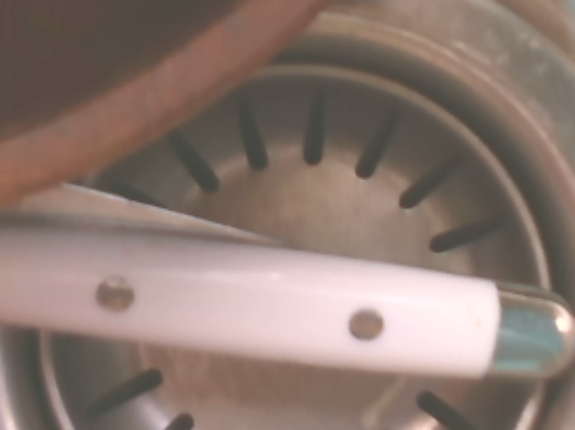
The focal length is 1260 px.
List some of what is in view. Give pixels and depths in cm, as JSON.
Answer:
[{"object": "white-handled knife", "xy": [231, 297], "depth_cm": 18.0}]

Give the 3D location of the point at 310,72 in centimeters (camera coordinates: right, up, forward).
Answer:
(0.4, 2.3, 20.0)

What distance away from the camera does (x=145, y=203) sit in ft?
0.66

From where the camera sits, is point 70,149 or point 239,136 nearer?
point 70,149

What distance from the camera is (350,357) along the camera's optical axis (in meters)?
0.18

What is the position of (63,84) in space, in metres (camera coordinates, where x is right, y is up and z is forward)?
(-0.026, 0.015, 0.148)

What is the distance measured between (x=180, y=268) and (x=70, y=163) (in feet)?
0.16

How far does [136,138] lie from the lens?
133 mm

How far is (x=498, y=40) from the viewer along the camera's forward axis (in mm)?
192

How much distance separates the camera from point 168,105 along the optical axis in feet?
0.43

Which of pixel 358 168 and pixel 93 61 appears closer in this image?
pixel 93 61

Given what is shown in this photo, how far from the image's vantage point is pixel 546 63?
0.630 ft

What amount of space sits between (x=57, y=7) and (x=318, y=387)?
0.08 m

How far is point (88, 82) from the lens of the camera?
0.474ft

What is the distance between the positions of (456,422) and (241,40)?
0.10 m

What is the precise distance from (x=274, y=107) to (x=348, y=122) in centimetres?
1.2

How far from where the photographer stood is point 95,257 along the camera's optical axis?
178mm
